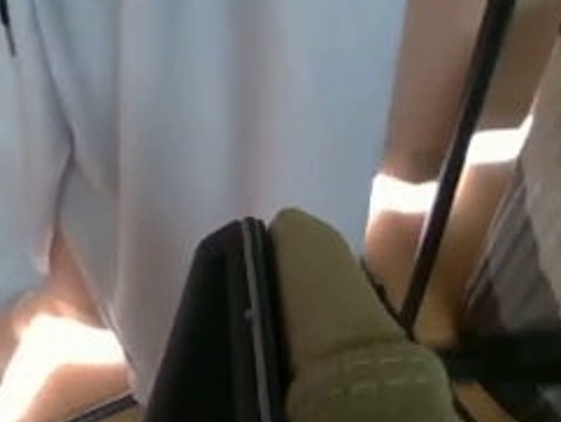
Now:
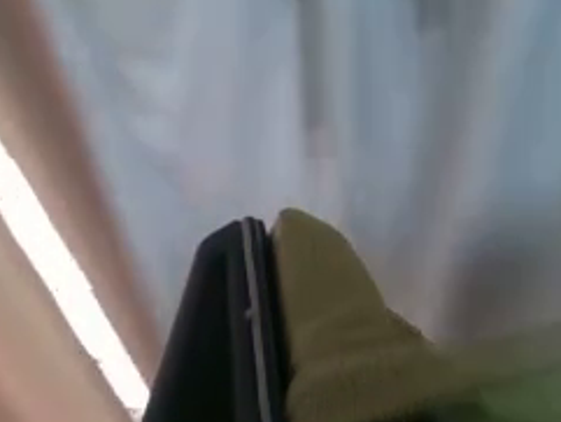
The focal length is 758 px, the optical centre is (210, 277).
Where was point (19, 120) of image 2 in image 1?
out of view
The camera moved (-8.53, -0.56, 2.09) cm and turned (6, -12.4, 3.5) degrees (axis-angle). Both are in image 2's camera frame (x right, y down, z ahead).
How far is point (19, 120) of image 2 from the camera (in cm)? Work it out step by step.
Match in image 1: out of view, so can't triangulate
Estimated depth ≈ 53.0 cm
